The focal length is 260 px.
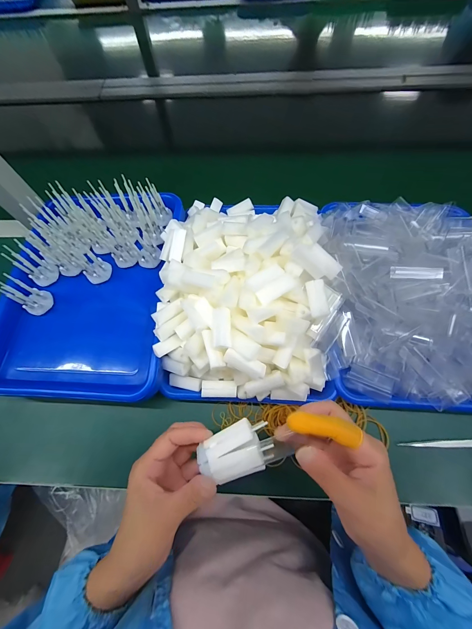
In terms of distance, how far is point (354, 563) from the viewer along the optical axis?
26.5 centimetres

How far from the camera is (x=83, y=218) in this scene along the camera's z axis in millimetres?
414

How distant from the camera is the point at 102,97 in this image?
0.690m

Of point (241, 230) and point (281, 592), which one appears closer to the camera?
point (281, 592)

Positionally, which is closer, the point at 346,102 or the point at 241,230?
the point at 241,230

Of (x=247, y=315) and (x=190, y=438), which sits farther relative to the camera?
(x=247, y=315)

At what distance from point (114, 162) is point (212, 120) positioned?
0.548m

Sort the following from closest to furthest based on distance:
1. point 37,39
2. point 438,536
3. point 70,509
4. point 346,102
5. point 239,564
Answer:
1. point 239,564
2. point 438,536
3. point 70,509
4. point 37,39
5. point 346,102

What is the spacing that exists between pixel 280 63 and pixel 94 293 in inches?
73.48

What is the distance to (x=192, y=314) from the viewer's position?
0.309m

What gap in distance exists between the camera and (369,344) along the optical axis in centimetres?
33.6

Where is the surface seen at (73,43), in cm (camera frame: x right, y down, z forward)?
(-68.0, -113.4, 107.5)

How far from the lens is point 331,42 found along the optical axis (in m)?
1.714

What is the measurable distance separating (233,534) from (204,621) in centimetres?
13.3

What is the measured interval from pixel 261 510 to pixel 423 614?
0.248 m

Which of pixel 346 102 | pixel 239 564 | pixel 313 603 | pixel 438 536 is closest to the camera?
pixel 313 603

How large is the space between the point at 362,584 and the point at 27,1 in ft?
5.839

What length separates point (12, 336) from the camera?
0.375 m

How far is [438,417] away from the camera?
1.231ft

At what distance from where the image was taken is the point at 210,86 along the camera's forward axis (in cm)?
90.6

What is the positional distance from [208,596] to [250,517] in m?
0.190

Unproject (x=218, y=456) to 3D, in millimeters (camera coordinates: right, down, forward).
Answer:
(-16, 127, 230)

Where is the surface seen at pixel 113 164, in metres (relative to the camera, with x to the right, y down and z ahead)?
(-0.600, -0.736, 1.260)
